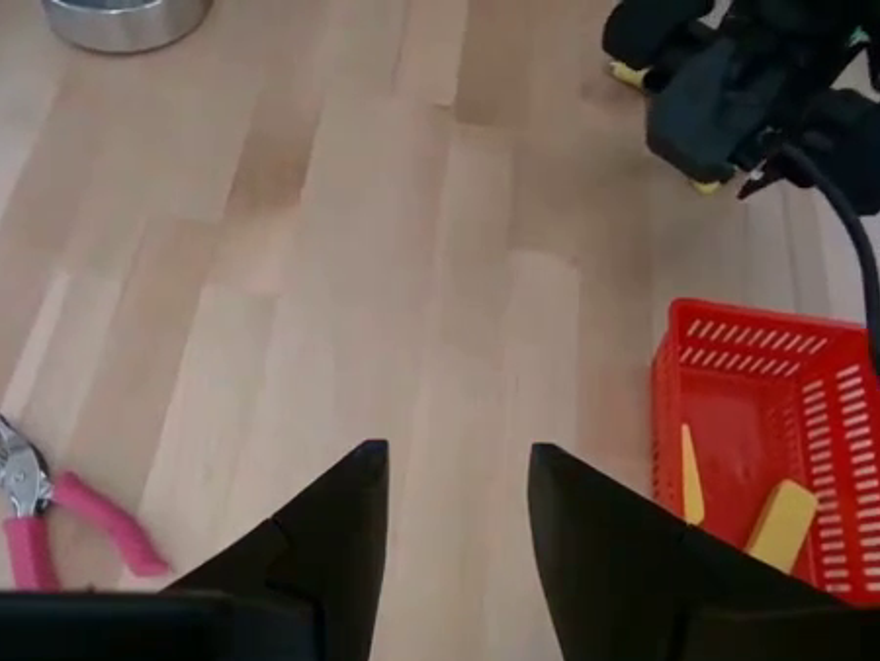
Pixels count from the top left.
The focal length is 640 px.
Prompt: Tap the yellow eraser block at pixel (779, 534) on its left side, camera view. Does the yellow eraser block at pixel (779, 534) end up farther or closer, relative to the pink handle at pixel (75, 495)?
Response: Farther.

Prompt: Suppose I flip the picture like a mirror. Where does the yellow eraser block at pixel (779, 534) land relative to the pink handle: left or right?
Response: Left.

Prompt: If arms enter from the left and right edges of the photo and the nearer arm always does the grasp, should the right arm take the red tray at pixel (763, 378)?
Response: Yes.

